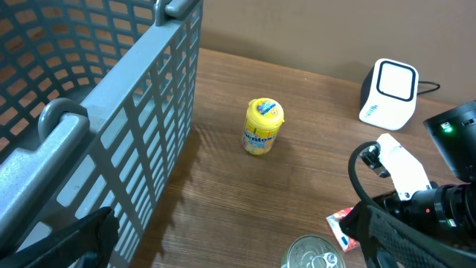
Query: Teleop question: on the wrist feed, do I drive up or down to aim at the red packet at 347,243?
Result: Down
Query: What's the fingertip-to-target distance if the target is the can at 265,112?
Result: 27.6 centimeters
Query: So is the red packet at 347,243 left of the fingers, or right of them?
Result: Right
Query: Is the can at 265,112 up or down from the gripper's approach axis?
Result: Down
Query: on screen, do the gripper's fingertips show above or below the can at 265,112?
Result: Below
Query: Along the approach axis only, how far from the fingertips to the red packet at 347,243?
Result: 16.7 centimeters
